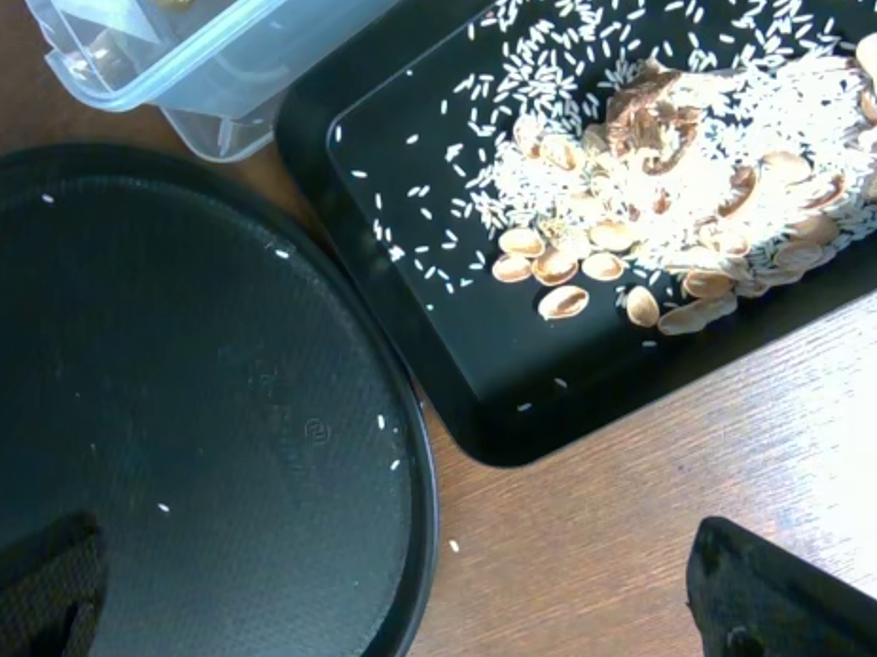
Is the black rectangular tray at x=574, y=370 leftward or rightward of the gripper?
Right.
What's the approach-axis offset to the black rectangular tray from the fingertips, in cm?
18.0 centimetres.
